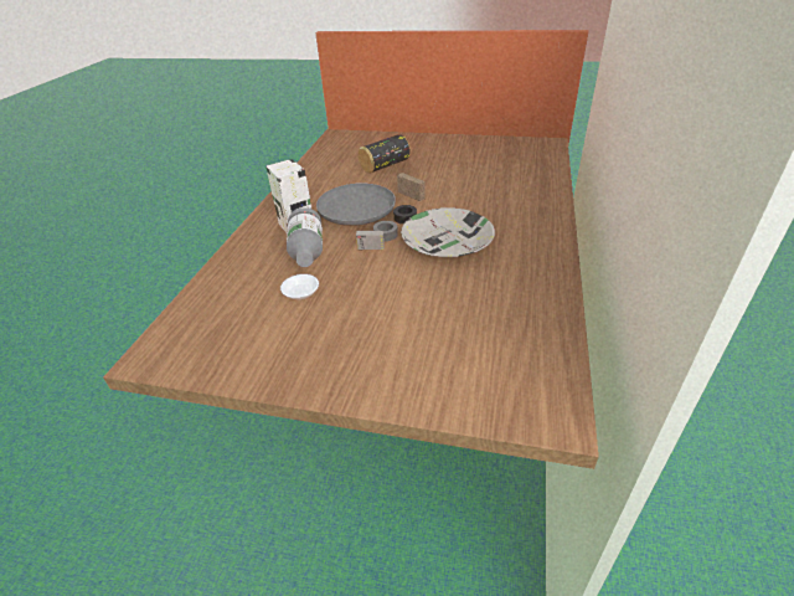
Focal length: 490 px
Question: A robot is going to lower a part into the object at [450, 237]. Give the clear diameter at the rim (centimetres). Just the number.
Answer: 17

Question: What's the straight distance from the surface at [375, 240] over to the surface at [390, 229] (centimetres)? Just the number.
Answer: 7

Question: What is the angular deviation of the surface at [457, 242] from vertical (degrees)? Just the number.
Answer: 90

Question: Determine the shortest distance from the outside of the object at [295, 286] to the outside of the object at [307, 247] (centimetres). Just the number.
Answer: 2

